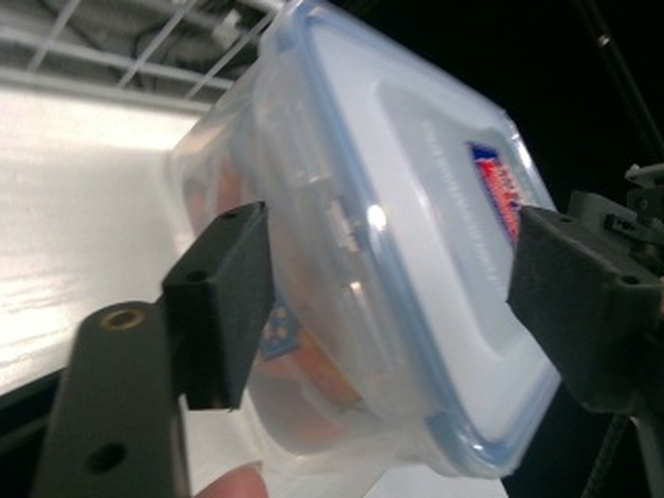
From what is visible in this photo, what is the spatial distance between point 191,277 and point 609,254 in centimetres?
7.3

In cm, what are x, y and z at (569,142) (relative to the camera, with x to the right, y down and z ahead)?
(63.8, -28.7, 116.2)

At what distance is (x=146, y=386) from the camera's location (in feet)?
0.202

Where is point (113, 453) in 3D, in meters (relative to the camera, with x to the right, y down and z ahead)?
(-0.025, 0.024, 0.054)

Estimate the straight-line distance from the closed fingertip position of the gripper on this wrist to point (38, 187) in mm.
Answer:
117

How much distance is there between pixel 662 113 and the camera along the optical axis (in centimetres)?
103.8

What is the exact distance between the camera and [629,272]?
0.071 m

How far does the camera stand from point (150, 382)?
0.204 ft

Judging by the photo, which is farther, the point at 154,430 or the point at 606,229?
the point at 606,229

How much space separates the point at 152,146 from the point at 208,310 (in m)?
0.129

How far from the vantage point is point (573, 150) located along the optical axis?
1.160 m

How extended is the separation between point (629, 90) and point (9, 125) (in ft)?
4.263

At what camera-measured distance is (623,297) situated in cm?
6.9

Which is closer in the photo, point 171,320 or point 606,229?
point 171,320

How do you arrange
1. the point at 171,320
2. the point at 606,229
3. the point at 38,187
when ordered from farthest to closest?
1. the point at 606,229
2. the point at 38,187
3. the point at 171,320

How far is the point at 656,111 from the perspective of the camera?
1046mm

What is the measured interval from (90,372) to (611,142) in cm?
131.5

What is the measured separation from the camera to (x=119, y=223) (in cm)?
16.1

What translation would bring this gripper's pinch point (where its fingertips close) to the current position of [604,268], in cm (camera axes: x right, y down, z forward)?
(2.8, 0.1, -3.8)

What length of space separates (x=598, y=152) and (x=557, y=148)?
4.08 inches

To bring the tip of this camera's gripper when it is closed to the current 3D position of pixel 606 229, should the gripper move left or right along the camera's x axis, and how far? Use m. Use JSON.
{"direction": "right", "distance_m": 0.129}

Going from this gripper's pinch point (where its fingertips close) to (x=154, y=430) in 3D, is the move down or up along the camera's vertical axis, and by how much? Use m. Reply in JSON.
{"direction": "down", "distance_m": 0.020}

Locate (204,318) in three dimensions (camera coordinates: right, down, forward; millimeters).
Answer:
(-21, 11, 75)

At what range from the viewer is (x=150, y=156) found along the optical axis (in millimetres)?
181

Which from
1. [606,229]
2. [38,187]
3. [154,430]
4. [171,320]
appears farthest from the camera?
[606,229]

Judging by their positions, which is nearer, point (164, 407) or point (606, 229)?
point (164, 407)
